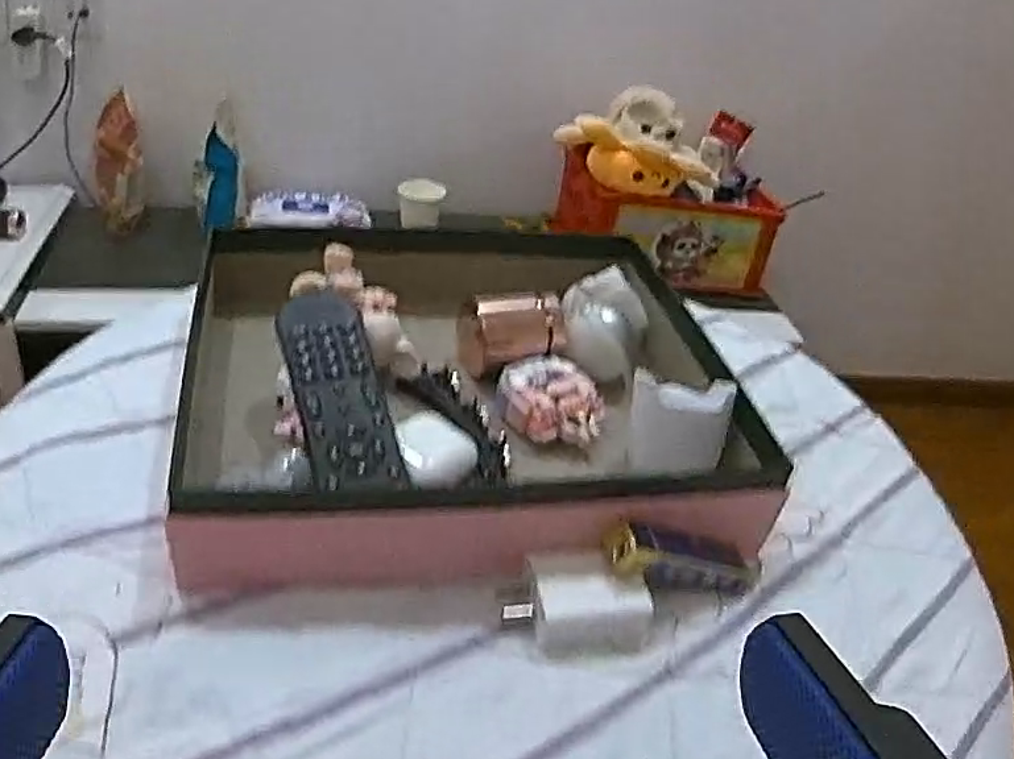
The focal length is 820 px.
To drag a cursor across this photo from the black remote control to the white charger, which way would you move the mouse, right or left?
[1] left [2] right
Answer: 2
Which way should a wrist camera swing, left or right, to re-center its view from the black remote control to the white charger?
[1] right [2] left
Answer: 1
